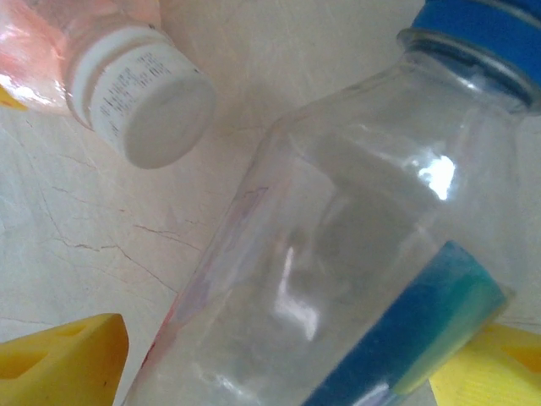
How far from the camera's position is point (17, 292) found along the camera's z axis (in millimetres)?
187

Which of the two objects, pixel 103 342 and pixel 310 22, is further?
pixel 310 22

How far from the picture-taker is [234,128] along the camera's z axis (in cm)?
11.9

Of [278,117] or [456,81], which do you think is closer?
[456,81]

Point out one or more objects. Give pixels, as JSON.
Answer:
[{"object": "clear bottle", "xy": [338, 271]}]

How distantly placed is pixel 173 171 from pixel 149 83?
6.0 cm

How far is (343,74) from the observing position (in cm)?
10.2

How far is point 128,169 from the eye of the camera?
0.141 meters

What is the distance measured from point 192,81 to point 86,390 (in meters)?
0.074

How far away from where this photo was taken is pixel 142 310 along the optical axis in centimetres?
15.0

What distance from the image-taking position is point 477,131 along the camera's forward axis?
0.088 meters

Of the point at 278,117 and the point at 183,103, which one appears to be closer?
the point at 183,103

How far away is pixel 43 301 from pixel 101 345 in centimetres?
12.9

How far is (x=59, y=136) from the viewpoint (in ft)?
0.506

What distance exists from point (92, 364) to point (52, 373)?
15 mm

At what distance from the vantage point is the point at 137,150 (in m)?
0.081

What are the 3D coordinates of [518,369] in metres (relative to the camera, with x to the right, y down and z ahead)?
(0.046, 0.030, 0.061)

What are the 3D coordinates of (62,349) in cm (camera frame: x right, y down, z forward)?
(-4.2, 3.0, 6.9)
